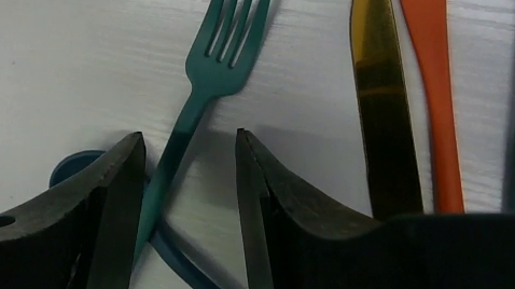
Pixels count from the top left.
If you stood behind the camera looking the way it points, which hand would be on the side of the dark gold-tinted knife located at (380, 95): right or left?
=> right
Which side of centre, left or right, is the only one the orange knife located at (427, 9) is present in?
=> right
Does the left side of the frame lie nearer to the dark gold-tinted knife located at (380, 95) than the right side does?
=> no
